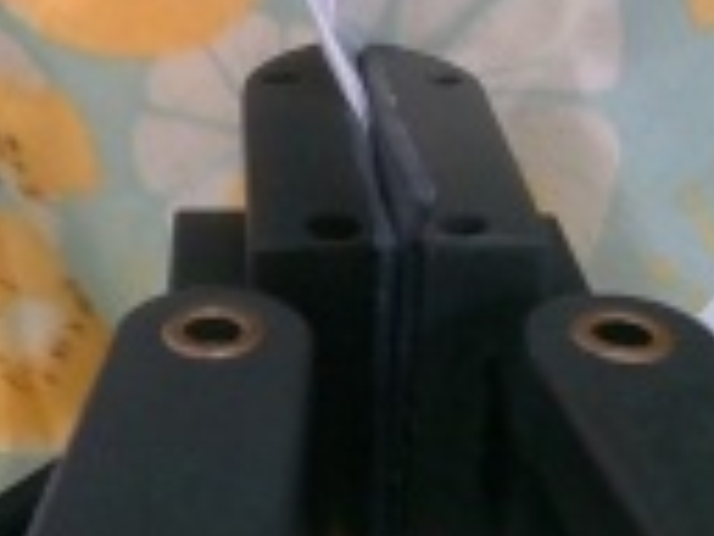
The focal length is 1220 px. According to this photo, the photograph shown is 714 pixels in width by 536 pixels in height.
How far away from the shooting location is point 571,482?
0.236ft

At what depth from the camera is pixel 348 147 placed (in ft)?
0.331

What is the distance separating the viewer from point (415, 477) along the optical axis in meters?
0.091

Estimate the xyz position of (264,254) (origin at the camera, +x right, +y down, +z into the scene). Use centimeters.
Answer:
(-0.7, -0.1, 8.6)

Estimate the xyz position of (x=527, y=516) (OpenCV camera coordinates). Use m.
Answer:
(0.011, 0.016, 0.081)

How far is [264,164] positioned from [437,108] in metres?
0.017

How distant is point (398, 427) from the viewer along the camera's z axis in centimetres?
9.3

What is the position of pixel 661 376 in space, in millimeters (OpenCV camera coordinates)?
(18, 6, 76)

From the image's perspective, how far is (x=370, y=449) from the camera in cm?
9.3

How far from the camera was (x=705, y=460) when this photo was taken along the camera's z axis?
0.068 meters

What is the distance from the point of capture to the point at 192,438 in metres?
0.069

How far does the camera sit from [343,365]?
90mm

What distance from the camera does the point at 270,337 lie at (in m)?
0.078
